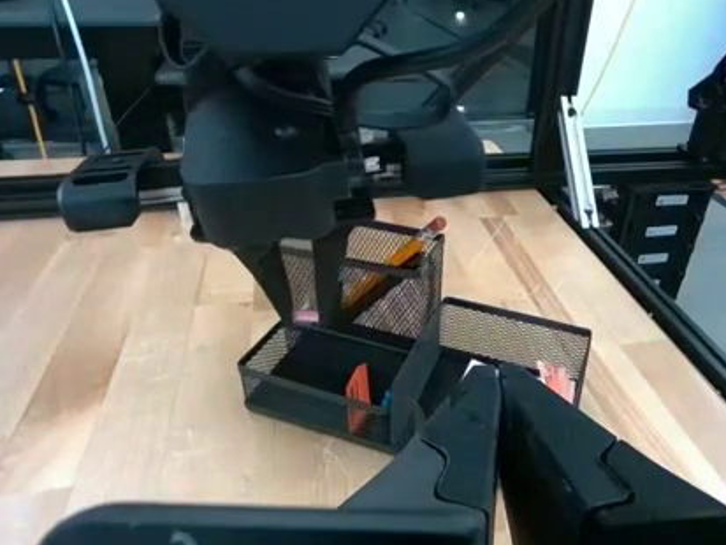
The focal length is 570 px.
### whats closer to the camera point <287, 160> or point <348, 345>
point <287, 160>

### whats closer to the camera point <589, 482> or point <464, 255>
point <589, 482>

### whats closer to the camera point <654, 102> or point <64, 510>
point <64, 510>

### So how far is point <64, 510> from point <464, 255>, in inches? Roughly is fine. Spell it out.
fifteen inches

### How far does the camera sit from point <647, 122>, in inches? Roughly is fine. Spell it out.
one hundred thirty-one inches

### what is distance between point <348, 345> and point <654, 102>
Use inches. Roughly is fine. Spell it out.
one hundred forty inches

